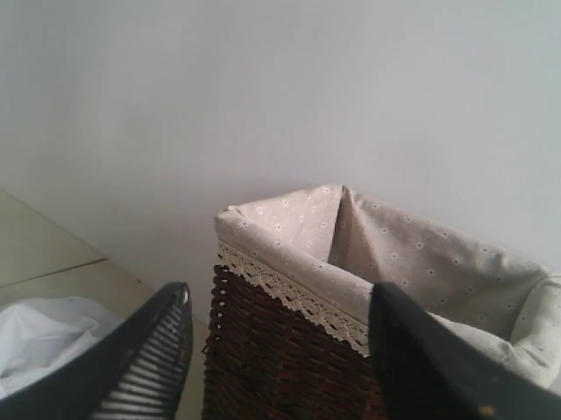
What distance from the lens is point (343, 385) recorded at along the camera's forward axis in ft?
1.173

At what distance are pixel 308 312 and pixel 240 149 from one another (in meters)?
0.408

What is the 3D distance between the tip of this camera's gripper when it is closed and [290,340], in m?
0.282

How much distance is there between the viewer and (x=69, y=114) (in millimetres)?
986

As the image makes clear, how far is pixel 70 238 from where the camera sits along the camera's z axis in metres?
1.099

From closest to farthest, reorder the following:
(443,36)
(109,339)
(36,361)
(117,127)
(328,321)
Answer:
1. (109,339)
2. (328,321)
3. (443,36)
4. (36,361)
5. (117,127)

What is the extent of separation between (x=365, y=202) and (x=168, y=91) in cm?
43.2

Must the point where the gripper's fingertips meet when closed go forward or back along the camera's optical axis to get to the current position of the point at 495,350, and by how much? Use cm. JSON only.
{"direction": "forward", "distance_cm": 16.4}

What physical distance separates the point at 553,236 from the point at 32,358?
2.460 feet

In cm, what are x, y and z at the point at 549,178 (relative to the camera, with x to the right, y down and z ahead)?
(30.3, -1.6, 48.8)

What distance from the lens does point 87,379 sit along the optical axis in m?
0.071

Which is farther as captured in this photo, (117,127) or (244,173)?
(117,127)

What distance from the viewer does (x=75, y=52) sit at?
3.048 feet

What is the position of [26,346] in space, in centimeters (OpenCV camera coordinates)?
(-40.0, 24.4, 69.3)

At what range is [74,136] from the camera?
99.2cm

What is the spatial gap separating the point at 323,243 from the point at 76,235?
0.729 m

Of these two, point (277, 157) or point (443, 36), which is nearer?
point (443, 36)

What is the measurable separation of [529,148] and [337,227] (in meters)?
0.249

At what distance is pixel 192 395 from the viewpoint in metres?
0.681

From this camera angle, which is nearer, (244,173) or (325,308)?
(325,308)

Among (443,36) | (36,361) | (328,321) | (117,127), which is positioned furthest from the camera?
(117,127)

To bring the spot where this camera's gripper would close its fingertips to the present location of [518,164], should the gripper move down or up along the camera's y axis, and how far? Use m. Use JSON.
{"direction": "up", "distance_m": 0.067}

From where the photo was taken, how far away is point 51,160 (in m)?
1.067

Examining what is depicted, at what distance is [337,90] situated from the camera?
609 millimetres

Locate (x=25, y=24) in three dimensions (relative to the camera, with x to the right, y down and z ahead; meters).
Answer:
(-0.589, -0.396, 1.016)

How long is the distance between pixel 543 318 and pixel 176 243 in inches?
25.96

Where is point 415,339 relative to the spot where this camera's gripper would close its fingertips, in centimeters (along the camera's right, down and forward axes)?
(2.6, -0.5, -3.3)
